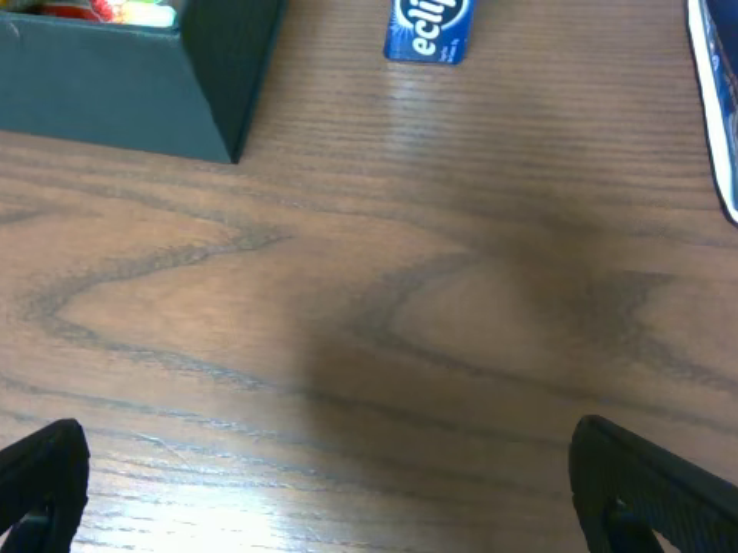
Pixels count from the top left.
TCP delta to the small blue packet @ (x=429, y=25) = 4.8cm right; 8.1cm up; 18.0cm forward.
the matte dark square cardboard box @ (x=149, y=89) horizontal side vs hand = Left.
the matte dark square cardboard box @ (x=149, y=89) depth along approach from fingertips = 12.8cm.
Wrist camera up/down from the gripper axis toward the matte dark square cardboard box @ (x=149, y=89) = Up.
